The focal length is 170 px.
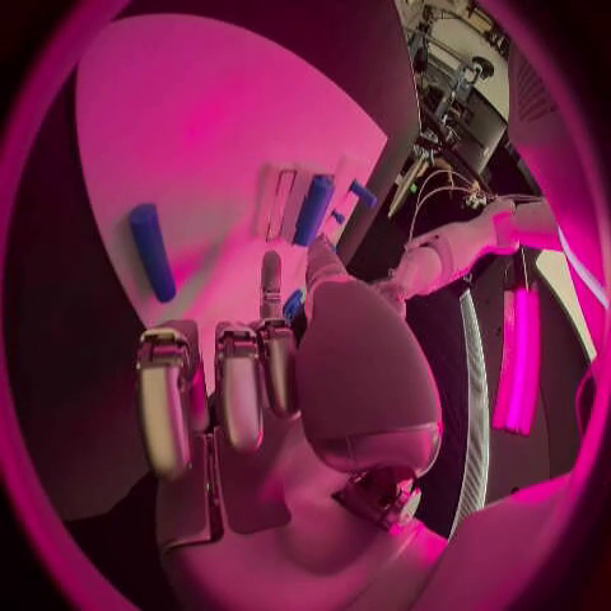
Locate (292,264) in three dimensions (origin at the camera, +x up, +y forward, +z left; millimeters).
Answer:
(48, 247, 13)

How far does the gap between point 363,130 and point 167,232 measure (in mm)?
226

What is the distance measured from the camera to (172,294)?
0.09 metres

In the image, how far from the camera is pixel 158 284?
0.250 feet

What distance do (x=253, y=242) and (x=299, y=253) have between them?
10.7 cm

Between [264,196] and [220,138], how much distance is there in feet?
0.18

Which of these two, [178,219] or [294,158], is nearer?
[178,219]

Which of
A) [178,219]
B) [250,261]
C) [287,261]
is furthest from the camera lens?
[287,261]

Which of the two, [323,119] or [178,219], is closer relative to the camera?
[178,219]

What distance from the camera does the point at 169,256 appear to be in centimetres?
8.8

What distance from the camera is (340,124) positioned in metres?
0.13

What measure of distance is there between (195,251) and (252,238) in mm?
54

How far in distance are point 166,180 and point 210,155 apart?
26 mm

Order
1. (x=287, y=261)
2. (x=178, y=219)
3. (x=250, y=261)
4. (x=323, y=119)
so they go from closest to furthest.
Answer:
(x=178, y=219), (x=323, y=119), (x=250, y=261), (x=287, y=261)

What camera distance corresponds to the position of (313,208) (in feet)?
0.47

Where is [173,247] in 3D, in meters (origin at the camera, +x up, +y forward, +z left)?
(0.029, 0.087, 0.079)

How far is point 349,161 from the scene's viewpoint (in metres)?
0.19

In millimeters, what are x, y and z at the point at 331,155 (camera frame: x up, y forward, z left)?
(127, 154, -33)

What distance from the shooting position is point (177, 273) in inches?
3.91

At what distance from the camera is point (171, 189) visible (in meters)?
0.07

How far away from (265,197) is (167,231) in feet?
0.25

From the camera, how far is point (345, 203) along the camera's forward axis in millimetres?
263

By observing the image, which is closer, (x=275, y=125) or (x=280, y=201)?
(x=275, y=125)
